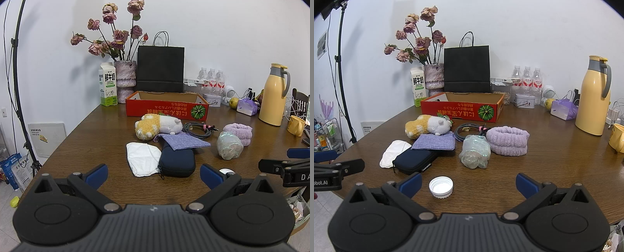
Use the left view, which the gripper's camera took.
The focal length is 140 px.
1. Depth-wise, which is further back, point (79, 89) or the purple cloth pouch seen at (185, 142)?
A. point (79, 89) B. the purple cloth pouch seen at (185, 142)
A
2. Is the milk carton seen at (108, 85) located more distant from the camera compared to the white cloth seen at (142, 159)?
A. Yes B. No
A
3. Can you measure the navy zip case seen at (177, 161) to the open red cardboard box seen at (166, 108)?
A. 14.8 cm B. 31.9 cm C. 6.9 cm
B
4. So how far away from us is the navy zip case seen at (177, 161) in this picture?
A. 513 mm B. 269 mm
B
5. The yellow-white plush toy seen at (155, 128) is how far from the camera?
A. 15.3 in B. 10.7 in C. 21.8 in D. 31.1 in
A
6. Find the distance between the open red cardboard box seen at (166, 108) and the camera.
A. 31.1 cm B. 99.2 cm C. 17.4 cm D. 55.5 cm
D
